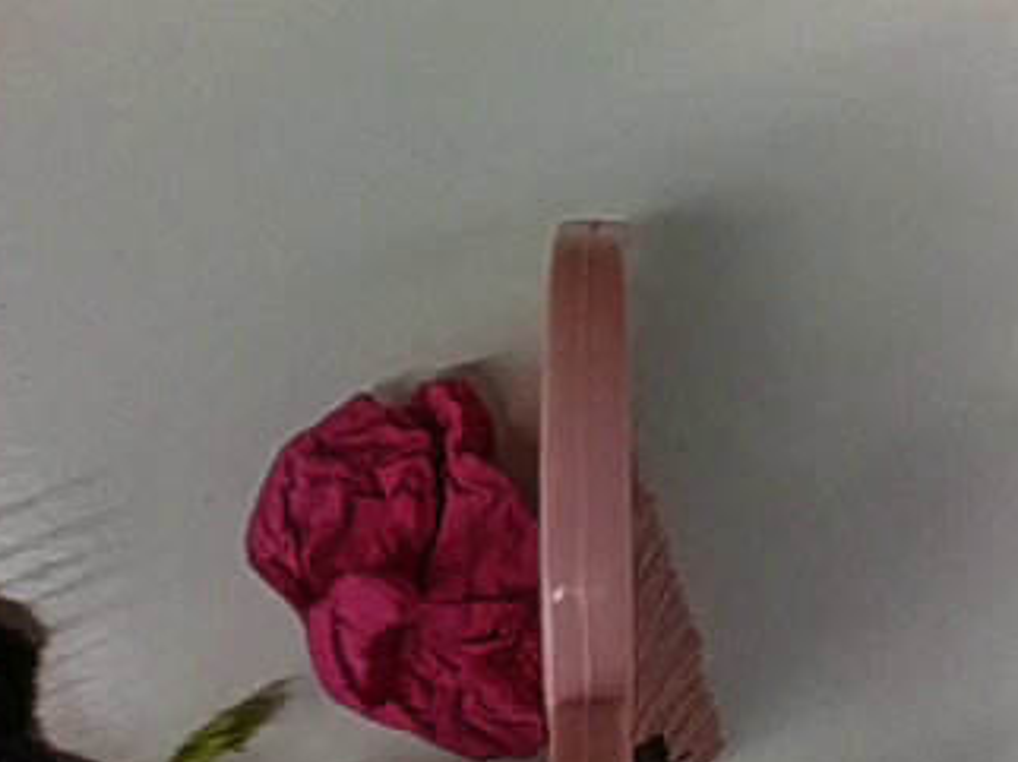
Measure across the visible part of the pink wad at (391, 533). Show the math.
Physical span ≈ 6.2 cm
Endpoints: (385, 402), (401, 727)
Span in pixels = sqrt((401 - 385)^2 + (727 - 402)^2) = 325 px
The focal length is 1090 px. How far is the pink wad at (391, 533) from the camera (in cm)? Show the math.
Distance = focal length * physical span / span in pixels = 1090 * 6.2 / 325 = 20.8 cm
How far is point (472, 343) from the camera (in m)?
0.219
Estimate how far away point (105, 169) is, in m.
0.202
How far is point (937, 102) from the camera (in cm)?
26.0
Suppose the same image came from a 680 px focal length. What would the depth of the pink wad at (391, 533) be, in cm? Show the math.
Distance = focal length * physical span / span in pixels = 680 * 6.2 / 325 = 13.0 cm
